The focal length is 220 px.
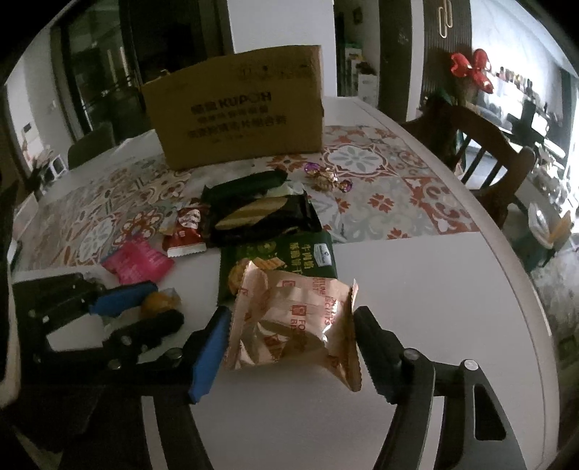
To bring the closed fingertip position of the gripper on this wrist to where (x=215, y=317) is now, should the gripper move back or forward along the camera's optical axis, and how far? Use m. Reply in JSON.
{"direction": "back", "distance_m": 0.028}

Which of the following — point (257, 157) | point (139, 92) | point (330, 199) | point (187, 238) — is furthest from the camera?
point (139, 92)

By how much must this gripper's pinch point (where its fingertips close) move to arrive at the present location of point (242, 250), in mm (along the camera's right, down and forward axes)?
(-40, -35, 40)

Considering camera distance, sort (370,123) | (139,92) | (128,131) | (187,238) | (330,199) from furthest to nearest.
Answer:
(128,131) > (139,92) > (370,123) > (330,199) > (187,238)

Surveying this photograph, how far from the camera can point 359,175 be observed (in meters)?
0.244

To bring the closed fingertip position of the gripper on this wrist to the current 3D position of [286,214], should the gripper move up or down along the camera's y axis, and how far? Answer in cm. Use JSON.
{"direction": "up", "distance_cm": 6.4}

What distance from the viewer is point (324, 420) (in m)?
0.097

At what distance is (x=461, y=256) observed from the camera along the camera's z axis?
6.23 inches

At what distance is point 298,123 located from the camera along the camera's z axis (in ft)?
0.813

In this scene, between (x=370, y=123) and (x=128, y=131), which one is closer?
(x=370, y=123)

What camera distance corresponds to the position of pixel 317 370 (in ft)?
0.385

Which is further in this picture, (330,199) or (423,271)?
(330,199)

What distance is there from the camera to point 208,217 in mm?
190

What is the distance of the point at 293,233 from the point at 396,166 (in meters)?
0.184

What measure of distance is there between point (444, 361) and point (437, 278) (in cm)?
6.6

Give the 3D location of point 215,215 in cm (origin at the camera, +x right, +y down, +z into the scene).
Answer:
(-6.9, -3.0, 18.8)

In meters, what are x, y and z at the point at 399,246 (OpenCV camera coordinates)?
(0.088, -0.002, 0.171)

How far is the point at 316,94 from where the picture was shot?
215 millimetres

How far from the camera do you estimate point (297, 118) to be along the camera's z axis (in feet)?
0.793

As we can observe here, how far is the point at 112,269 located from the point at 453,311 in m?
0.284

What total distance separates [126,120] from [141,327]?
6.392ft

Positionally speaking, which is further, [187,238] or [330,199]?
[330,199]

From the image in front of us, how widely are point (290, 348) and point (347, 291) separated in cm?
4.7

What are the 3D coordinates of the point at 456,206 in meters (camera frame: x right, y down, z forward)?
(0.185, -0.048, 0.200)

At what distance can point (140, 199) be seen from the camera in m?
0.261

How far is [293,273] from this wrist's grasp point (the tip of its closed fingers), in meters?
0.022

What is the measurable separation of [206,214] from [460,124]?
1.867 ft
